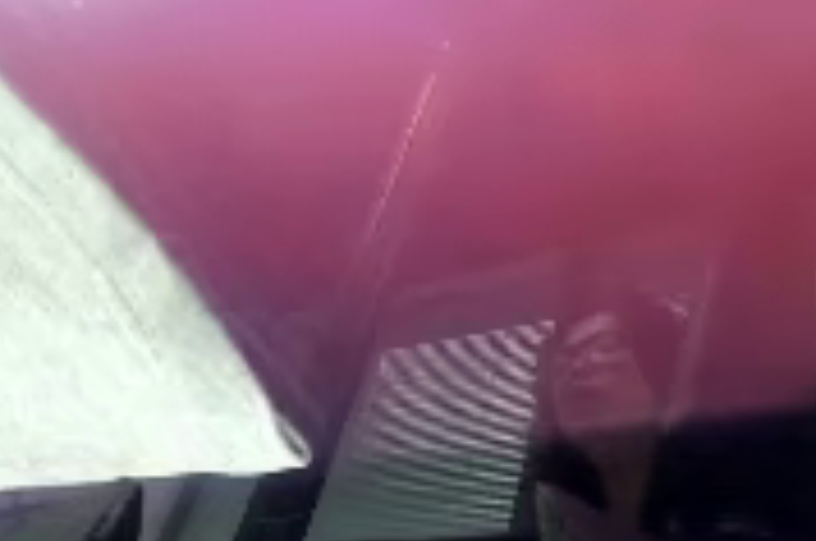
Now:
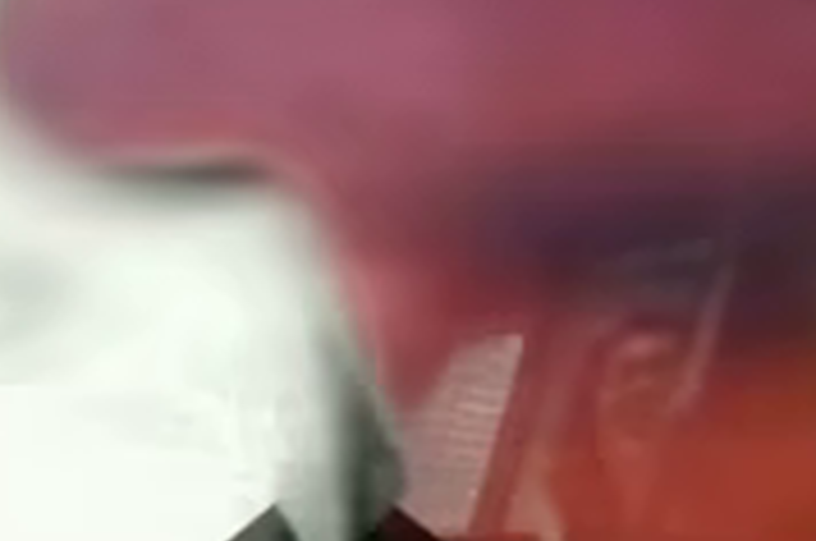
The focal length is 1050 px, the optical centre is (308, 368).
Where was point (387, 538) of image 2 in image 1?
on the gripper
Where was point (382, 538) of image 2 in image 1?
on the gripper
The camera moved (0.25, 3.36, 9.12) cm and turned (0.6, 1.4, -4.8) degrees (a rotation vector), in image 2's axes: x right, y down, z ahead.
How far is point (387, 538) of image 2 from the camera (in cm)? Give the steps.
Same point in image 1: it moves with the camera, so can't triangulate
Depth ≈ 14.1 cm
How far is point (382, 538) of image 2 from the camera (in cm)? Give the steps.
Same point in image 1: it moves with the camera, so can't triangulate
Depth ≈ 14.1 cm
